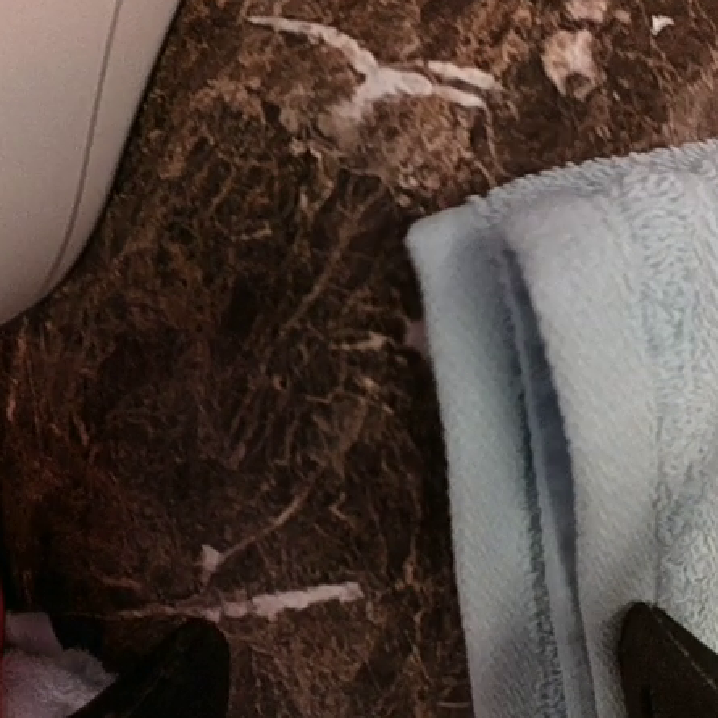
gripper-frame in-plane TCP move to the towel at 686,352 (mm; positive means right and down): (+45, -52)
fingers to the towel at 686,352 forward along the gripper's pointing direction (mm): 18
